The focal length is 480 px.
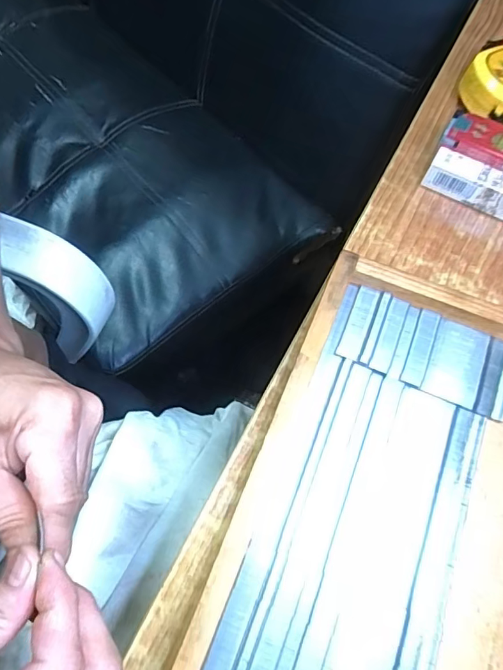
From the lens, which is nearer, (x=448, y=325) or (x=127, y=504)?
(x=448, y=325)

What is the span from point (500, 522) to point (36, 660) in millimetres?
237

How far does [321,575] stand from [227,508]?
5.9 centimetres

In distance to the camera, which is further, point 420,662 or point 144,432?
point 144,432

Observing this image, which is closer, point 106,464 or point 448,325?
point 448,325

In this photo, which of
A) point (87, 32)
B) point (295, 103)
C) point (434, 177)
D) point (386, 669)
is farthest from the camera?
point (87, 32)

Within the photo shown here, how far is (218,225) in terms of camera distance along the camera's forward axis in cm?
76.3

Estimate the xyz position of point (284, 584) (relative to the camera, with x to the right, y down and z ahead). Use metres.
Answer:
(0.016, 0.127, 0.242)

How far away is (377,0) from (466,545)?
2.131 feet

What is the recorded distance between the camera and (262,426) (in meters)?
0.28

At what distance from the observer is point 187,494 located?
14.85 inches

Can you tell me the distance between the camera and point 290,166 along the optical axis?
2.721ft

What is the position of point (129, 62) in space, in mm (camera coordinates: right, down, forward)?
(-237, -521, 908)

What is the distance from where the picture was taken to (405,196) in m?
0.36

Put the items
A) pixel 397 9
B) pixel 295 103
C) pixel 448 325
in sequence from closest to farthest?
1. pixel 448 325
2. pixel 397 9
3. pixel 295 103

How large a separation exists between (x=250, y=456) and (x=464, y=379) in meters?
0.14

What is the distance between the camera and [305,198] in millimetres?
821

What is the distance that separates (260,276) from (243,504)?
608 mm

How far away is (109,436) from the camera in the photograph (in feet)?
1.38

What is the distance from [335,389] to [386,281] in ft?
0.25

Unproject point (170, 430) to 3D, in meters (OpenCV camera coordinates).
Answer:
(-0.076, 0.089, 0.436)

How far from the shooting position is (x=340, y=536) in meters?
0.26

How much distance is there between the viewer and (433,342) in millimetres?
308
